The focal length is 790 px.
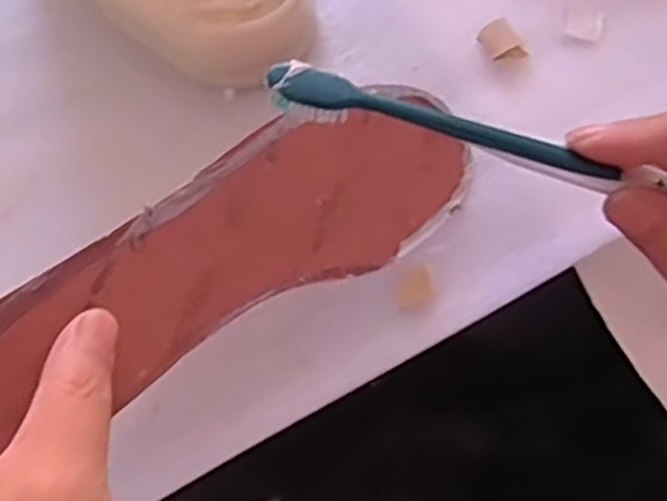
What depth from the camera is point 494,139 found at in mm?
271

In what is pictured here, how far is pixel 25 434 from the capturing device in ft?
0.73

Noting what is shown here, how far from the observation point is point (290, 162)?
31.7 cm

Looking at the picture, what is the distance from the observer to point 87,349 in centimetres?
24.7

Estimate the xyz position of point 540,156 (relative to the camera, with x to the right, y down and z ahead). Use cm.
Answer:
(6.9, -3.2, 27.1)

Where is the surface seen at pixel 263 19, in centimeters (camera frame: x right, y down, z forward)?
(-3.3, -10.7, 35.8)

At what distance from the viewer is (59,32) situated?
393 millimetres

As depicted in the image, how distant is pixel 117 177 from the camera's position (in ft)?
1.19

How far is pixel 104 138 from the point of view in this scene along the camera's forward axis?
37.2 cm

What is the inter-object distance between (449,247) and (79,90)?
0.20 metres

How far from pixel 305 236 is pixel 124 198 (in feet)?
0.32

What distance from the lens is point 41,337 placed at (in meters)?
0.25

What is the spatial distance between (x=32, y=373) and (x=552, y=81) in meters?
0.29

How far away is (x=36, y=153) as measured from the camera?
371mm

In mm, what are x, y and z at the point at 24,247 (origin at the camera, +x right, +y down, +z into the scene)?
(-142, -2, 352)

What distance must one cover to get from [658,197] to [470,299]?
117mm
